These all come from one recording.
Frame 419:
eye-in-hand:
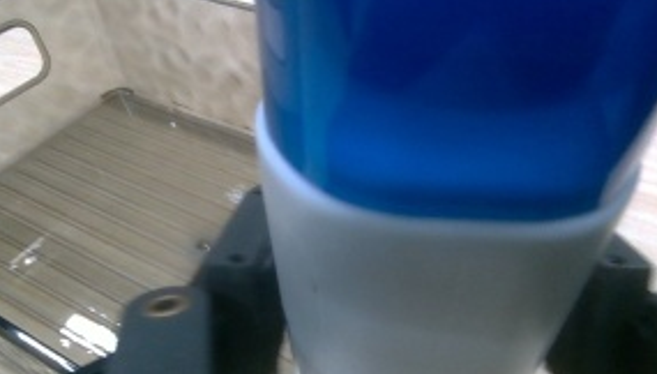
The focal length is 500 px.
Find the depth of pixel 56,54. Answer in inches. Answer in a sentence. Its depth is about 10.5 in.
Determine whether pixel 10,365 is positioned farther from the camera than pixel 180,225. nope
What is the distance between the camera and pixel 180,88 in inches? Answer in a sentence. It's 11.1 in away.
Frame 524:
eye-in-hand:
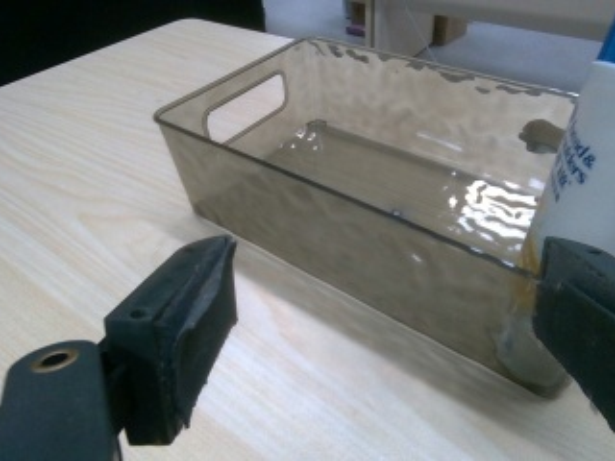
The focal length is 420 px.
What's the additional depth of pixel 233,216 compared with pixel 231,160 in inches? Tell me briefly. Just about 1.7 in.
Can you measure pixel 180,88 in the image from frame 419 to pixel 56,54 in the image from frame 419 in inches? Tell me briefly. Looks like 2.5 in.
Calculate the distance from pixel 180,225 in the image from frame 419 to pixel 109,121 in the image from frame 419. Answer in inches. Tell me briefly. About 3.7 in apart.
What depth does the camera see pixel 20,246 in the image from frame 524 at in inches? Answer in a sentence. The depth is 11.8 in.
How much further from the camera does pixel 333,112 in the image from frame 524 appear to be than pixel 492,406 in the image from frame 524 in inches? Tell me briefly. Close to 6.9 in.
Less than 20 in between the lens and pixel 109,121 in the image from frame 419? yep
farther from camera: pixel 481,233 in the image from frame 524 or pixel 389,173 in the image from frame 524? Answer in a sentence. That would be pixel 389,173 in the image from frame 524.
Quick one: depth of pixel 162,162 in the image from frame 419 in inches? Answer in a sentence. It's about 10.4 in away.
